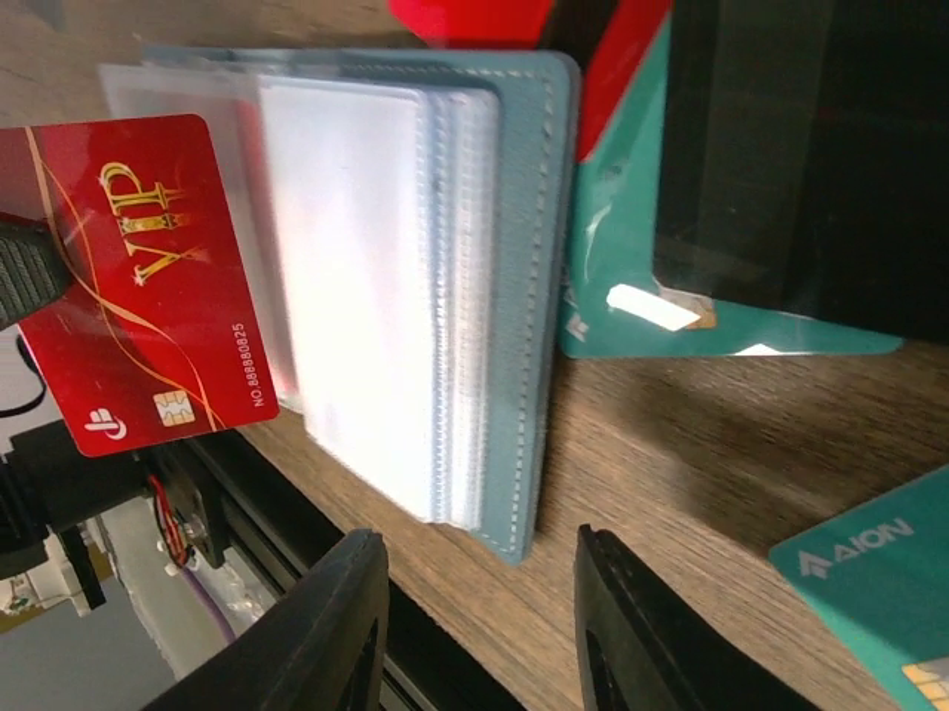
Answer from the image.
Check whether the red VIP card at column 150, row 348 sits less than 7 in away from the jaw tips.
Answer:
yes
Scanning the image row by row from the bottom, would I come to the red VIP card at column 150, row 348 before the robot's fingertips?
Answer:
no
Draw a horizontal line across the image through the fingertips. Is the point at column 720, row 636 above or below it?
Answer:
below
